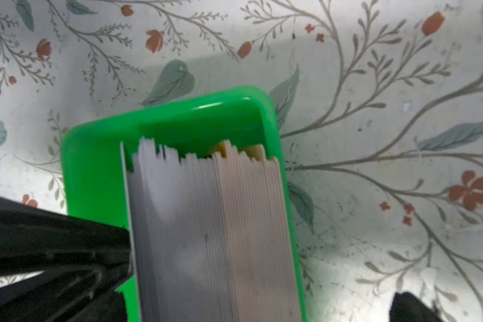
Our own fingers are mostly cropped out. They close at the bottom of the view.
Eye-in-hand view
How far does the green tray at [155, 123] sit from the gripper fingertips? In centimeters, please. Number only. 7.4
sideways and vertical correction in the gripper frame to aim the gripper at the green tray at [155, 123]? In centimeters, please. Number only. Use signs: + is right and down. [-4.0, -4.2]
